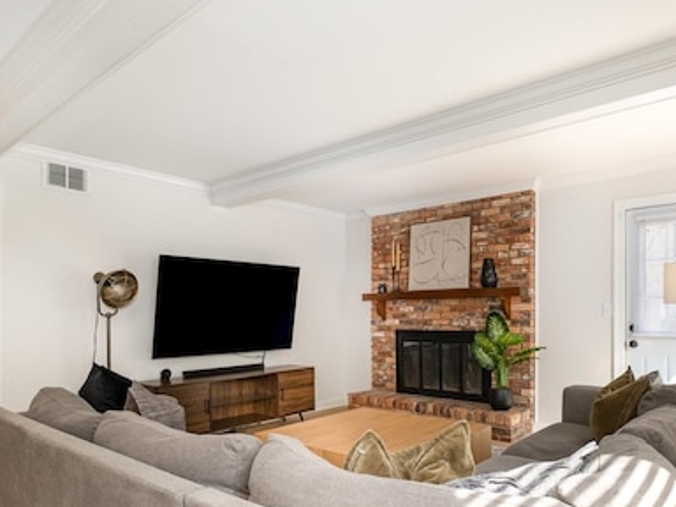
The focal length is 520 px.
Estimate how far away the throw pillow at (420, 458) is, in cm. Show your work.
Opposite edges: (344, 463), (472, 450)
Real span: about 38.8 cm
Span in the image = sqrt((472 - 344)^2 + (463 - 450)^2) = 129 px
Depth = focal length * real span / span in the image = 520 * 38.8 / 129 = 156.4 cm
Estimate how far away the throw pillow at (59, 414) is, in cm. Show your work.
Opposite edges: (32, 398), (98, 424)
Real span: about 29.3 cm
Span in the image = sqrt((98 - 32)^2 + (424 - 398)^2) = 71 px
Depth = focal length * real span / span in the image = 520 * 29.3 / 71 = 214.6 cm
